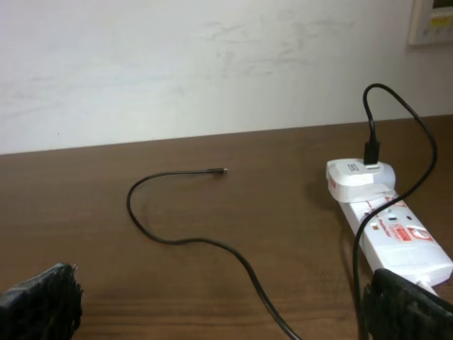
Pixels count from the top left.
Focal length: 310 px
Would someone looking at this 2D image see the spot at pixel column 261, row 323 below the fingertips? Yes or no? yes
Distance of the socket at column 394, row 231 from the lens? ~30.4 centimeters
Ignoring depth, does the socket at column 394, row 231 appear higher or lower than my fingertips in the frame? higher
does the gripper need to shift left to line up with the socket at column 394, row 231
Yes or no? no
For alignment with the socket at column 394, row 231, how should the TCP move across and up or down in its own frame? right: 16.8 centimeters / down: 11.2 centimeters
